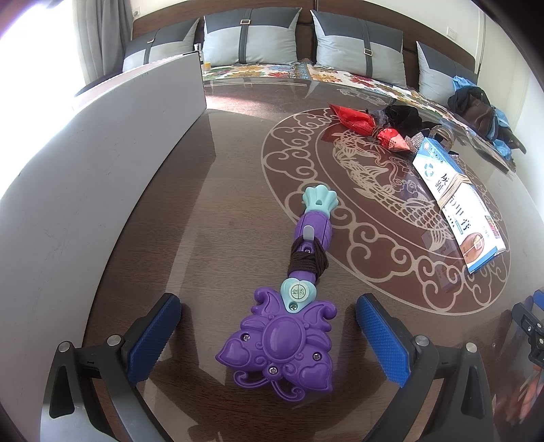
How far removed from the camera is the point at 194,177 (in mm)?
179

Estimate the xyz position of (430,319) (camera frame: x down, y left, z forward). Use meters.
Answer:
(0.057, -0.111, 0.101)

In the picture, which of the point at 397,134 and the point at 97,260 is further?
the point at 397,134

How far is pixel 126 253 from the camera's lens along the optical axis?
0.133 metres

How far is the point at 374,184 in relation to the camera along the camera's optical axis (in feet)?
0.567

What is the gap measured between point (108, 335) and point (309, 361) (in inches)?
4.92

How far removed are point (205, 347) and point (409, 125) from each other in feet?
1.048

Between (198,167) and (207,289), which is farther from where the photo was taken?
(198,167)

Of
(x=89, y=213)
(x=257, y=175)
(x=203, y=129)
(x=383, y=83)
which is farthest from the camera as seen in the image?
(x=383, y=83)

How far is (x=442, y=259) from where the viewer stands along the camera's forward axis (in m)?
0.127

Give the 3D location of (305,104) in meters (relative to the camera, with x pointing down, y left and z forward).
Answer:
(-0.212, -0.062, 0.286)

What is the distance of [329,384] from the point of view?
0.072 meters

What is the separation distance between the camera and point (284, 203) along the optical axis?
15.8 centimetres

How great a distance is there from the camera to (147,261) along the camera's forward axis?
13.0 centimetres

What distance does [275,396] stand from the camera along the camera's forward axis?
85 millimetres

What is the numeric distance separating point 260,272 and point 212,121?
0.227 meters

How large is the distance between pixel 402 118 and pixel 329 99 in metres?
0.159

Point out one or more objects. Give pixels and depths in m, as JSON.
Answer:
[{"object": "tall grey panel", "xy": [102, 163], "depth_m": 0.109}, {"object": "red wrapper", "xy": [367, 125], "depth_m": 0.212}]
